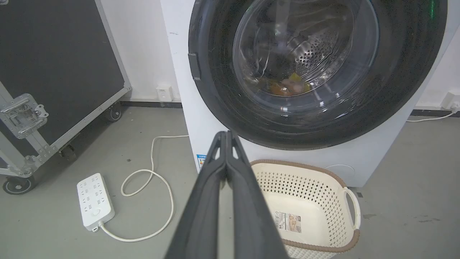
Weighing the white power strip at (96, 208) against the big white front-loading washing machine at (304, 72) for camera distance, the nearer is the big white front-loading washing machine.
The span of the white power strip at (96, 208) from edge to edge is 10.7 cm.
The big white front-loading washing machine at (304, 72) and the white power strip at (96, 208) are 82.7 cm apart.
